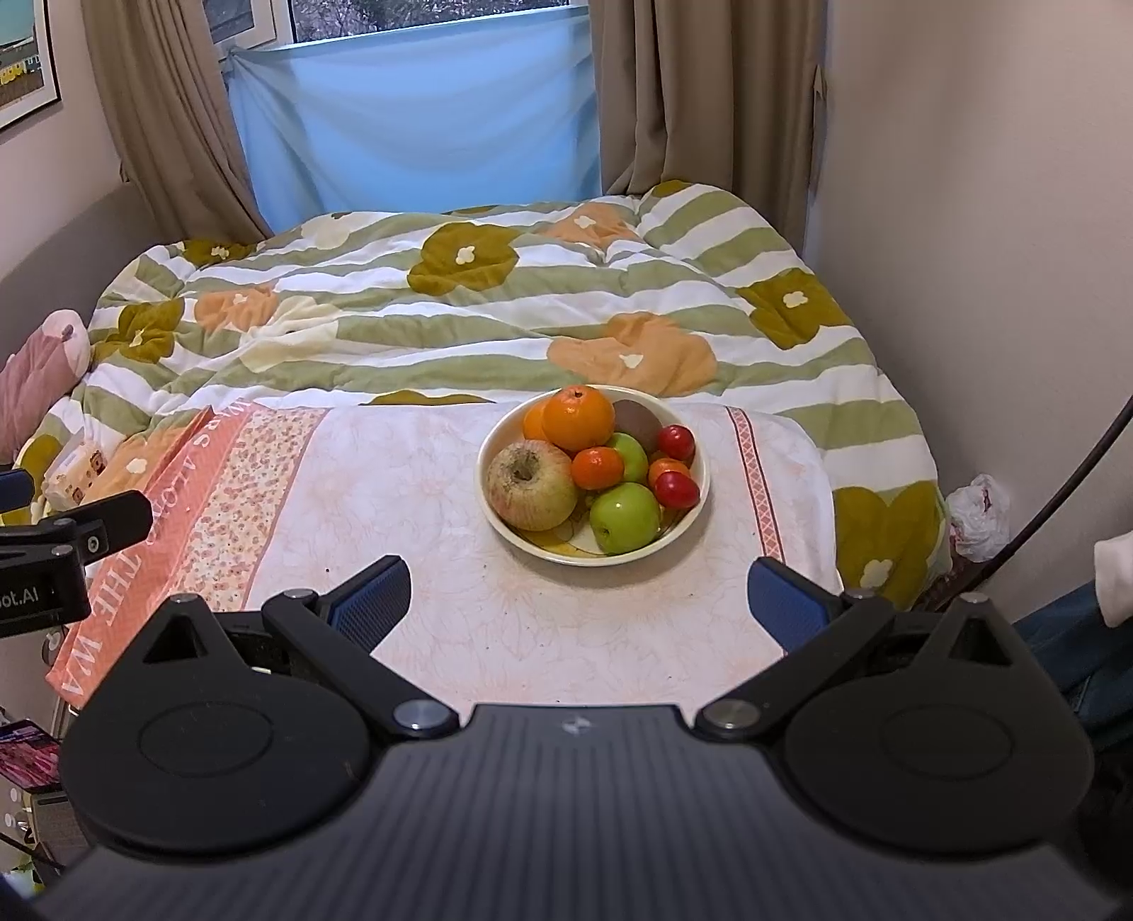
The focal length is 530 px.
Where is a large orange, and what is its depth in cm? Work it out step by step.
Position in the image: (576, 417)
Endpoints: (542, 419), (614, 419)
Apparent size = 614 − 542 = 72 px
Actual size ≈ 5.7 cm
Depth = focal length × actual size / apparent size = 530 × 5.7 / 72 = 42.0 cm
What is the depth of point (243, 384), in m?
0.917
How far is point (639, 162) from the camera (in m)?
1.231
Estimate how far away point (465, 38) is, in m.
1.172
